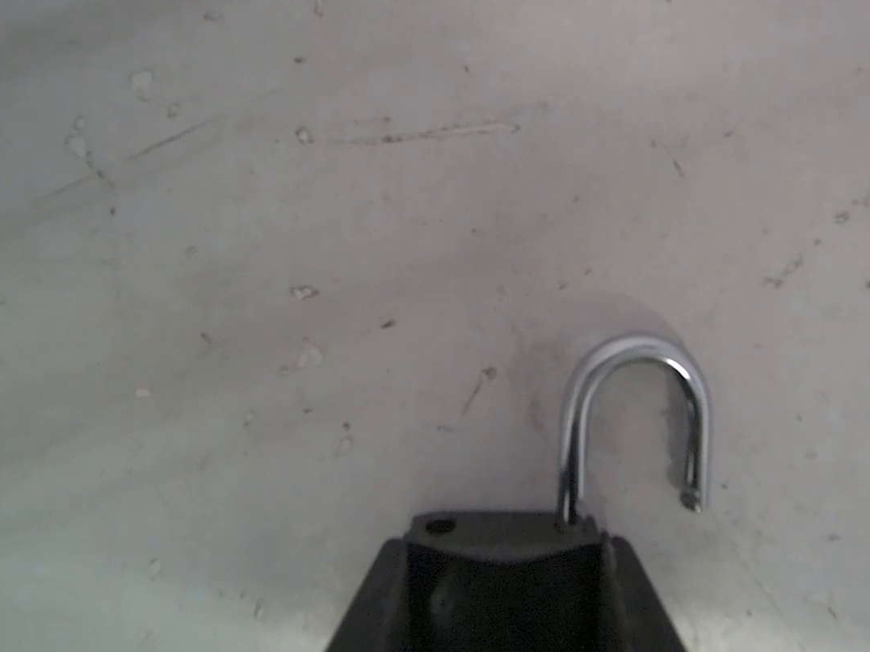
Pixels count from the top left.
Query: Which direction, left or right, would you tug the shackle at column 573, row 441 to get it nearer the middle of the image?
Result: Left.
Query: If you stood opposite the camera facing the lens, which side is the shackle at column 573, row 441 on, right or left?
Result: Left.
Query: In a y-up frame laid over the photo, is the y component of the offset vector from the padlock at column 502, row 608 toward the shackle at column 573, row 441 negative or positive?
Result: Positive.
